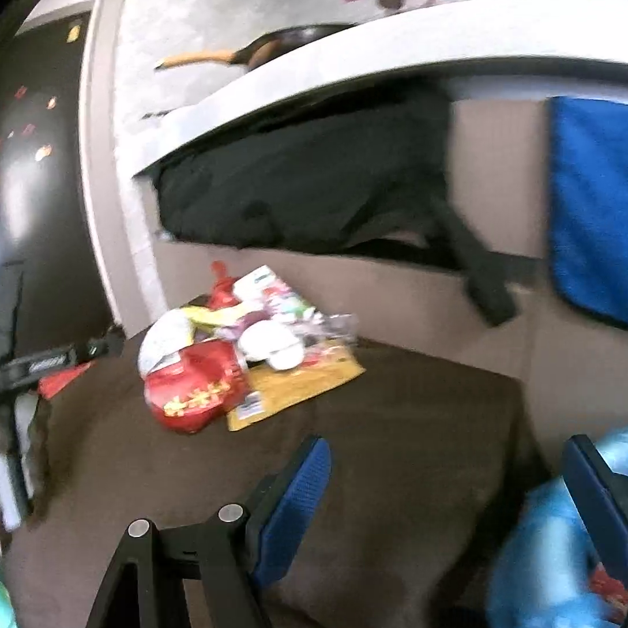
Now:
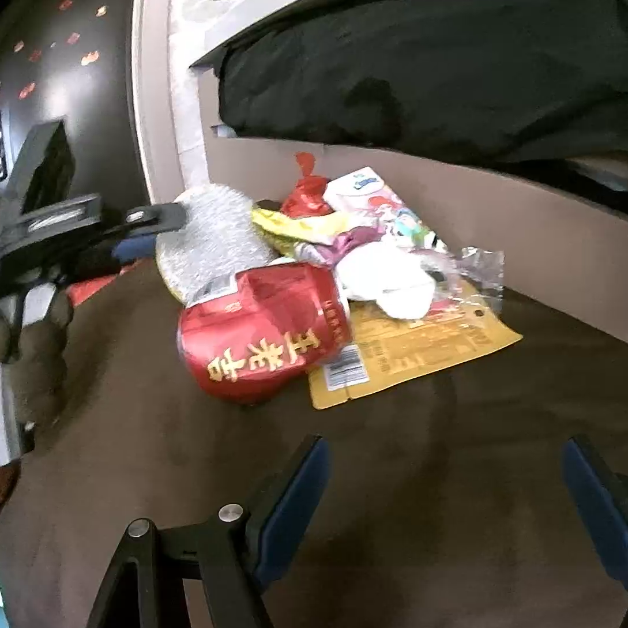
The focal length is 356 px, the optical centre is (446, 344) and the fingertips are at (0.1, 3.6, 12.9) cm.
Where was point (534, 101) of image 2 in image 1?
[352, 201]
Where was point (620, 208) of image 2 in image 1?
[423, 261]
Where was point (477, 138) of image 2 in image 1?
[326, 235]
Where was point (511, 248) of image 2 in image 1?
[361, 309]
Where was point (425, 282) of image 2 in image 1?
[295, 342]
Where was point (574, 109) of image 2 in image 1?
[374, 201]
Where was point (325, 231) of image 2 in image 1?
[233, 318]
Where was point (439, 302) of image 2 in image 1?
[310, 355]
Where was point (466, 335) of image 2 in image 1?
[329, 375]
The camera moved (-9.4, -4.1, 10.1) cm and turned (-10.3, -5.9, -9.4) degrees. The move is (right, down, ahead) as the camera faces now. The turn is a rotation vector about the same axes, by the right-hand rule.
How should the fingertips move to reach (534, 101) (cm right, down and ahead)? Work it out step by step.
Same point in image 1: (352, 201)
Lens distortion: too large to triangulate
Depth ≈ 19.3 cm
Right of the camera ≈ 5.9 cm
Down from the camera ≈ -16.3 cm
From the fingertips = (right, down, depth) - fingertips = (5.9, -16.3, 19.3) - (0.1, 3.6, 12.9) = (5.8, -19.9, 6.4) cm
Between the fingers? no
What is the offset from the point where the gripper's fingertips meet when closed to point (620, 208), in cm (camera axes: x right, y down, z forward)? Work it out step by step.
Same point in image 1: (423, 261)
Lens distortion: too large to triangulate
Depth ≈ 21.5 cm
Right of the camera ≈ 12.2 cm
Down from the camera ≈ -9.5 cm
From the fingertips = (right, down, depth) - fingertips = (12.2, -9.5, 21.5) - (0.1, 3.6, 12.9) = (12.1, -13.1, 8.6) cm
Between the fingers? no
